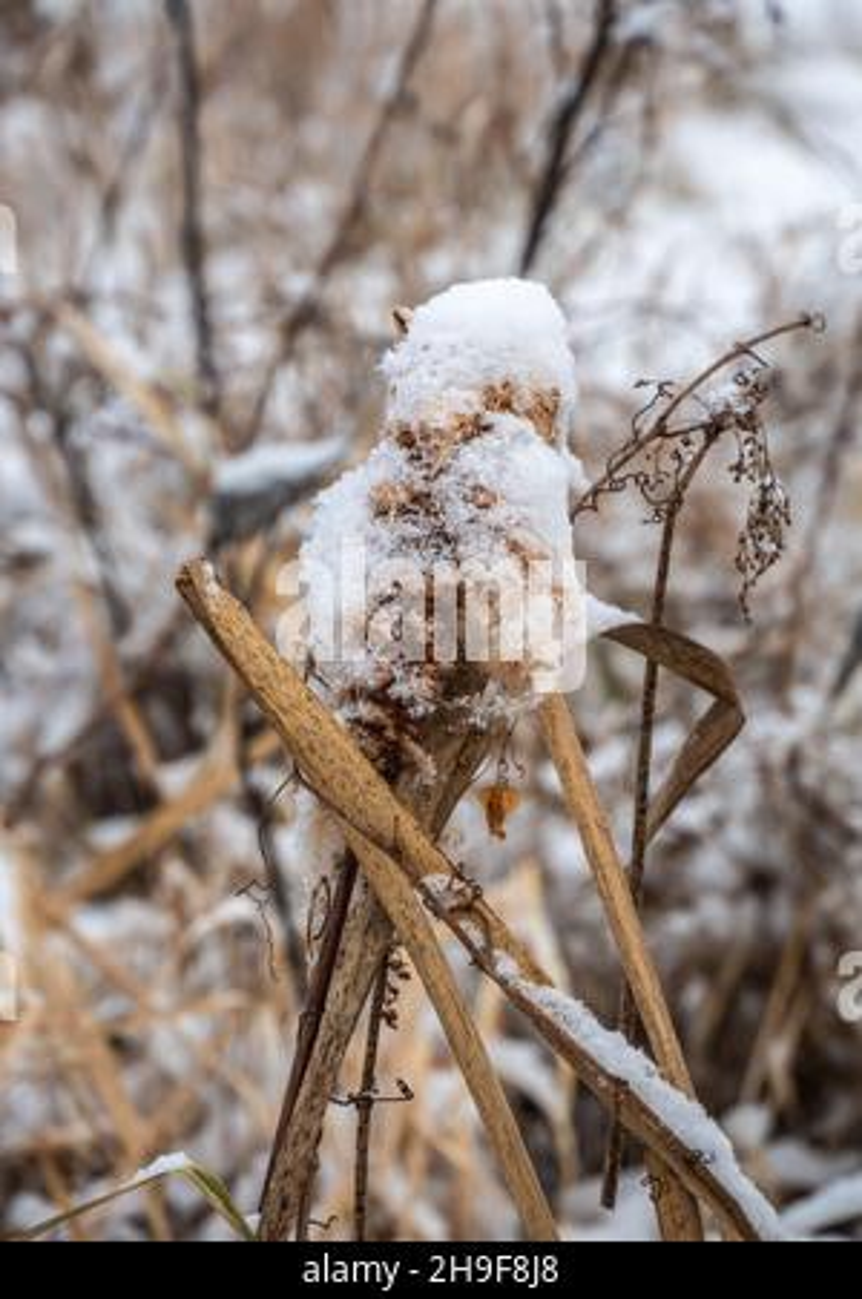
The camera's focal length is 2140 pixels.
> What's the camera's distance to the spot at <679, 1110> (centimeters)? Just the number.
60.1
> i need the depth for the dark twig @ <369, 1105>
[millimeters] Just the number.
637
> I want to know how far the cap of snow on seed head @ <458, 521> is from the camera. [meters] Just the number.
0.607
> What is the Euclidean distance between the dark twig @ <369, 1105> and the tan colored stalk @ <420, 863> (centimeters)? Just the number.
8.1
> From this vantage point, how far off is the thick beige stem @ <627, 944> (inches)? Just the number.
24.5
